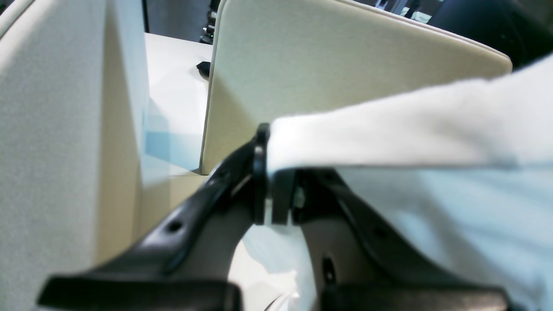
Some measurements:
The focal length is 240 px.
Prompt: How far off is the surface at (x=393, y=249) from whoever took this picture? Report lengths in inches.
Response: 2.4 inches

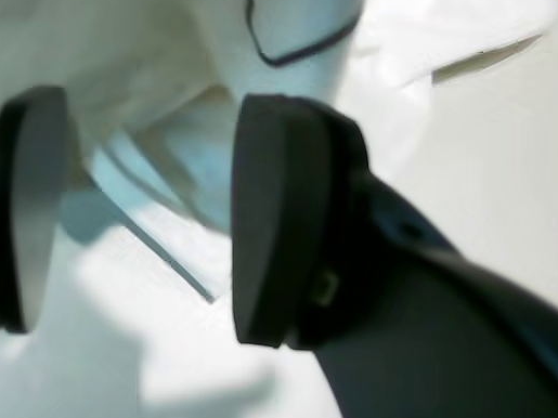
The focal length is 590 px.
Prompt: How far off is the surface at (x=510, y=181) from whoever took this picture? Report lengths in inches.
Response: 12.9 inches

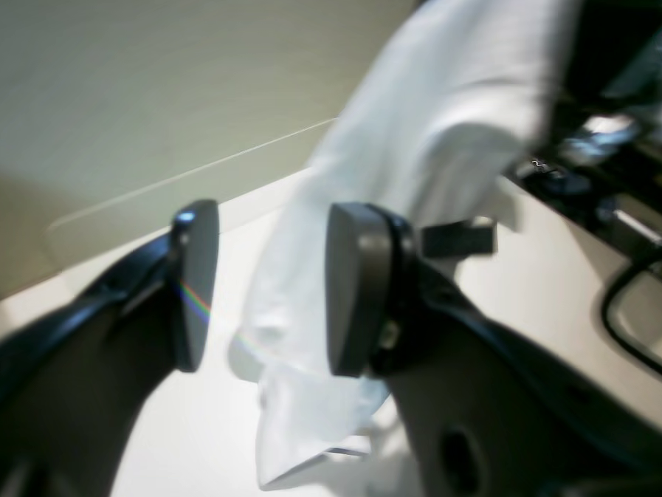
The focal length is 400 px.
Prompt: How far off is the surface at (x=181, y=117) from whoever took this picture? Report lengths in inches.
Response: 19.5 inches

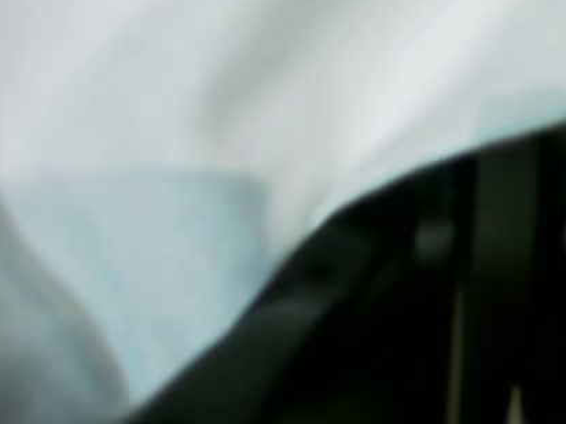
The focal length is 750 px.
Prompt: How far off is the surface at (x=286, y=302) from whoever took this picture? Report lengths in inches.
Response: 3.4 inches

